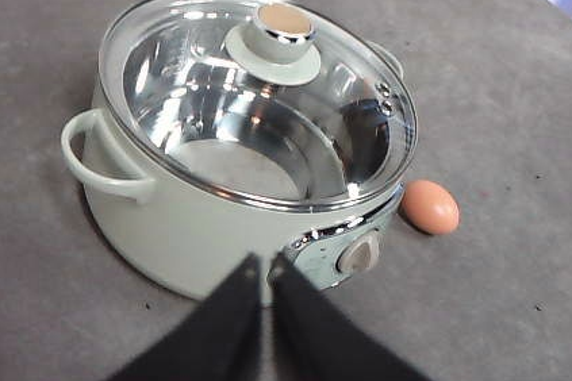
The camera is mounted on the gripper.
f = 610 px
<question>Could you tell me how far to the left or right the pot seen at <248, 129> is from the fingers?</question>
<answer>Around 16 millimeters to the left.</answer>
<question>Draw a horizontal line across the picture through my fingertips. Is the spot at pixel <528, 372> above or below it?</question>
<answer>The spot at pixel <528, 372> appears below the fingertips in the picture.</answer>
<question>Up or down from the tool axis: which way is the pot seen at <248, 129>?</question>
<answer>Move the gripper down.</answer>
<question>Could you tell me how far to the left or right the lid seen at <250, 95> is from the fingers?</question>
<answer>Around 13 millimeters to the left.</answer>
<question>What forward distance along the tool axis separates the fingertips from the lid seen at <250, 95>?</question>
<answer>Around 413 millimeters to go.</answer>
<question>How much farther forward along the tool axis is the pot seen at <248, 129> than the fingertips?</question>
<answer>Approx. 423 millimeters.</answer>
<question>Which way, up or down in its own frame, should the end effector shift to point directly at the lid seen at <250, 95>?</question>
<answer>Go down.</answer>
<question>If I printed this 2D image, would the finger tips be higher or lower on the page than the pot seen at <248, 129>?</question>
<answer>In the 2D image, the finger tips appear lower than the pot seen at <248, 129>.</answer>
